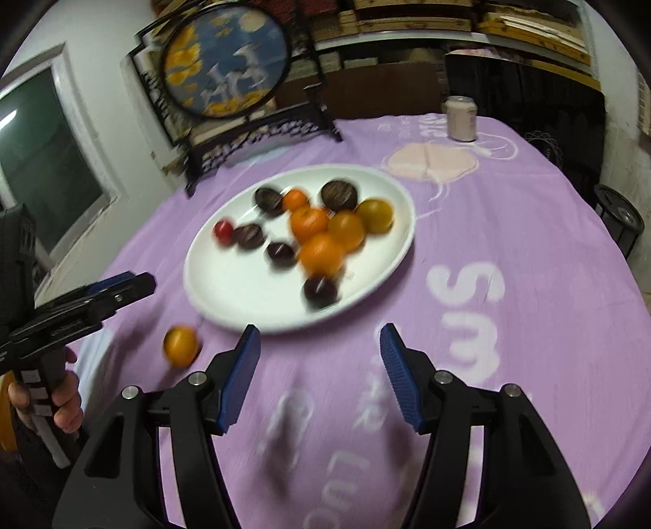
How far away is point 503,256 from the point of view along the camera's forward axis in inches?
7.74

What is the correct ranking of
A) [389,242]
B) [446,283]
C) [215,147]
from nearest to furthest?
1. [446,283]
2. [389,242]
3. [215,147]

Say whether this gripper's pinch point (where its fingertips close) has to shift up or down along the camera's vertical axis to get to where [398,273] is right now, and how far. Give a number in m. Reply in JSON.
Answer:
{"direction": "up", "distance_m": 0.029}

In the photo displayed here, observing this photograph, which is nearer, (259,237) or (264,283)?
(264,283)

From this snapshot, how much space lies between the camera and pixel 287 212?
1.061 ft

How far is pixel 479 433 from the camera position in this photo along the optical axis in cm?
11.0

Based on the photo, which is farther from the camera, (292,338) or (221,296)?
(221,296)

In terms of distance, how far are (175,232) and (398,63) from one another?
1123 millimetres

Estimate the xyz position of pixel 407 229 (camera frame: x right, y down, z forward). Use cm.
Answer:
(7.6, -3.2, 21.3)

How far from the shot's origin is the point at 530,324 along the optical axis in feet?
0.47

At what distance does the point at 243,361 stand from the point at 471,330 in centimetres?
16.3

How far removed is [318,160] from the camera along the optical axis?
45.3cm

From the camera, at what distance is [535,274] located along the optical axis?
0.17 metres

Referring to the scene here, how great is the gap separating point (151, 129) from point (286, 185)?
4.562 ft

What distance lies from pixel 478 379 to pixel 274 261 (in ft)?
0.68

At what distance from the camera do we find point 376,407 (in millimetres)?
147

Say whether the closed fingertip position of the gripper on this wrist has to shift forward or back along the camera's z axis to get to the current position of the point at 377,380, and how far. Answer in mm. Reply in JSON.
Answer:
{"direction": "forward", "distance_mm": 31}

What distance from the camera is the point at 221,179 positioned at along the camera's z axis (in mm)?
498

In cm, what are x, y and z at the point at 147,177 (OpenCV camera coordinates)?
(-102.1, -51.8, 114.0)

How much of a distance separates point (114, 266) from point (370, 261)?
50.4cm

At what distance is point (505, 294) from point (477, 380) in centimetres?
8.2

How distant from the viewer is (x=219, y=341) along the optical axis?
0.702ft

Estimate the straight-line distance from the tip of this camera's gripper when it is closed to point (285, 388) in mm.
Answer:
76

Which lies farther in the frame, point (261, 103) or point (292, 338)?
point (261, 103)

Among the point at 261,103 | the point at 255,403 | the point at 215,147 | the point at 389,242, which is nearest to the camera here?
the point at 255,403

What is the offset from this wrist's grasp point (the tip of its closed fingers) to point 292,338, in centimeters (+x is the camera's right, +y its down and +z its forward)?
(-2.6, 2.4, 7.2)

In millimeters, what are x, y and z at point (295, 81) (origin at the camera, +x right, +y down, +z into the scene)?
(-133, -906, 989)
